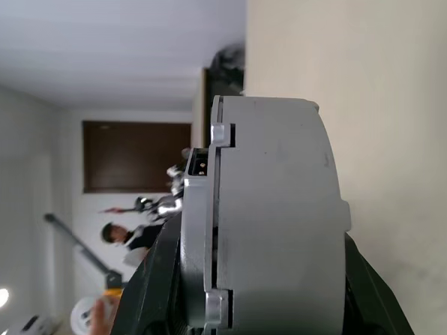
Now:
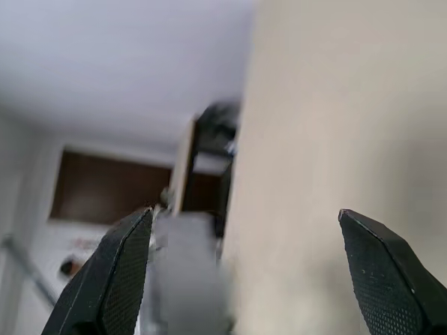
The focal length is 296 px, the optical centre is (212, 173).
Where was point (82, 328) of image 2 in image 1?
on the gripper
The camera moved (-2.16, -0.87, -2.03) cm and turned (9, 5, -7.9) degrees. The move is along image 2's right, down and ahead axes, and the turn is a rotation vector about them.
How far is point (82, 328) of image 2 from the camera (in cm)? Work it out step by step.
Same point in image 1: it moves with the camera, so can't triangulate
Depth by eye ≈ 6.0 cm
